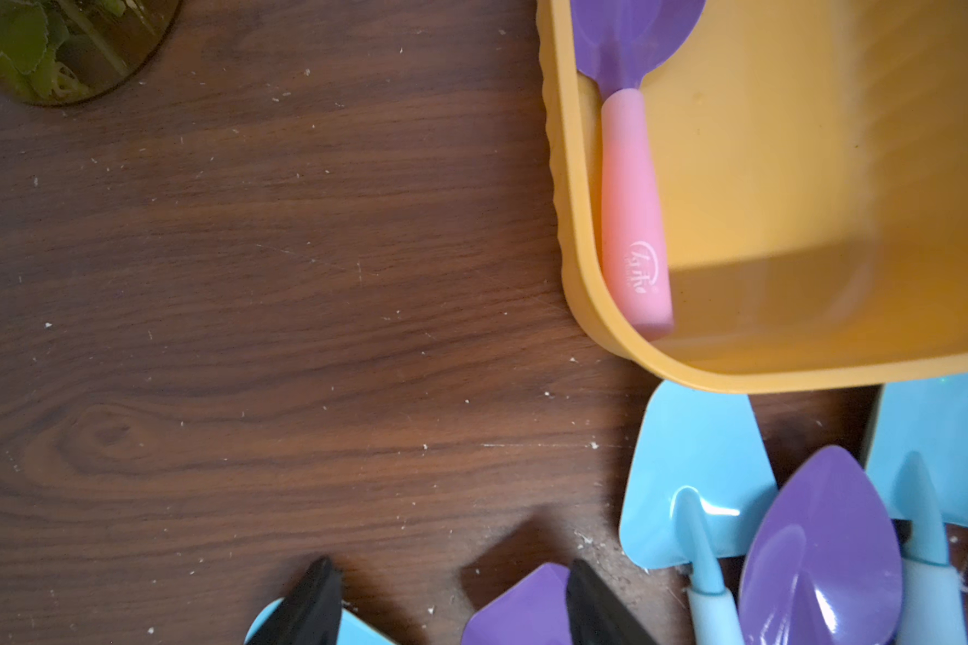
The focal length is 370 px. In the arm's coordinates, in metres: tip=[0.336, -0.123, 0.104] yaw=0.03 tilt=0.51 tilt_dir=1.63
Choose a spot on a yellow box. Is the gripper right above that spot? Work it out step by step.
Yellow box: at (808, 103)
Spot straight below the gripper: (448, 458)
Error right in the picture ≈ 0.173 m
Error up in the picture ≈ 0.161 m
Picture right, in the arm's axes = (cos(yaw), sin(yaw)) = (cos(0.03), sin(0.03)) = (1.000, 0.030)
Picture up, in the arm's axes = (-sin(yaw), cos(yaw)) = (-0.030, 1.000)
Move = error right × picture right + error up × picture up = 0.173 × (1.000, 0.030) + 0.161 × (-0.030, 1.000) = (0.168, 0.166) m
New position = tip + move = (0.336, -0.123) + (0.168, 0.166) = (0.504, 0.043) m
Length of the move = √(0.168² + 0.166²) = 0.236 m
Lined up (within 0.02 m)? 0.236 ≥ 0.02, so no
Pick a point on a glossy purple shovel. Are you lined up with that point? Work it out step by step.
Glossy purple shovel: at (629, 35)
Spot straight below the gripper: (448, 458)
Error right in the picture ≈ 0.085 m
Error up in the picture ≈ 0.187 m
Picture right, in the arm's axes = (cos(yaw), sin(yaw)) = (cos(0.03), sin(0.03)) = (1.000, 0.030)
Picture up, in the arm's axes = (-sin(yaw), cos(yaw)) = (-0.030, 1.000)
Move = error right × picture right + error up × picture up = 0.085 × (1.000, 0.030) + 0.187 × (-0.030, 1.000) = (0.079, 0.190) m
New position = tip + move = (0.336, -0.123) + (0.079, 0.190) = (0.415, 0.067) m
Length of the move = √(0.079² + 0.190²) = 0.206 m
Lined up (within 0.02 m)? 0.206 ≥ 0.02, so no
